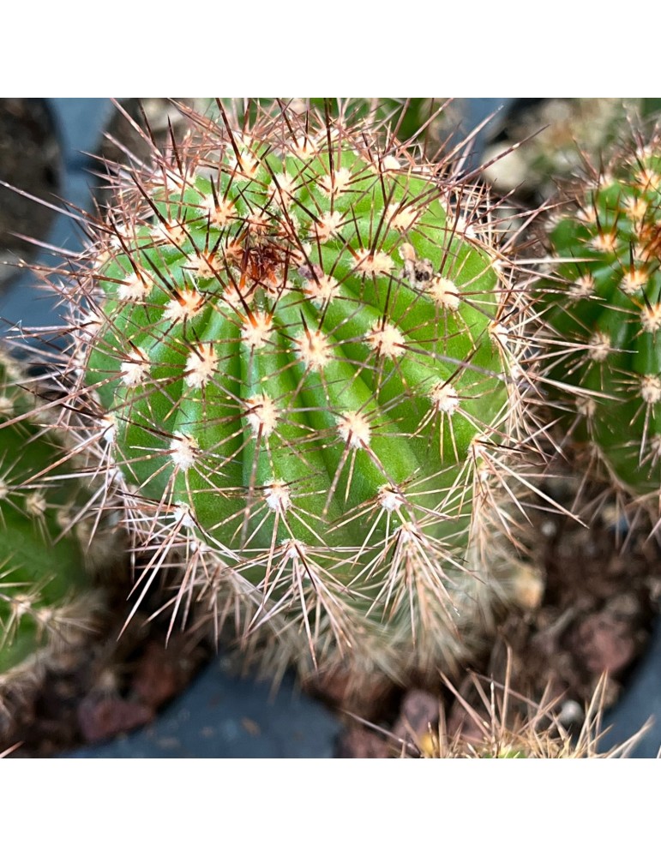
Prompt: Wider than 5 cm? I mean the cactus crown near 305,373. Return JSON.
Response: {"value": true}

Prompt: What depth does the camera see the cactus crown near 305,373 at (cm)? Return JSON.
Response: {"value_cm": 12}

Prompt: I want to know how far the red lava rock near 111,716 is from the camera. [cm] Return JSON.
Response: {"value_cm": 19}

